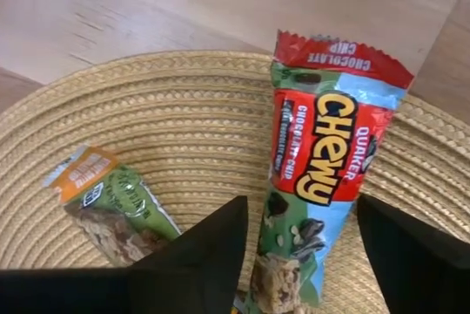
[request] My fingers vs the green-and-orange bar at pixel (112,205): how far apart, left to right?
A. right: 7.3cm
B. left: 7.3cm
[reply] B
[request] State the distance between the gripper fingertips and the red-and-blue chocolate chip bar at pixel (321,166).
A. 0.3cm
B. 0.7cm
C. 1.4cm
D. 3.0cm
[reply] D
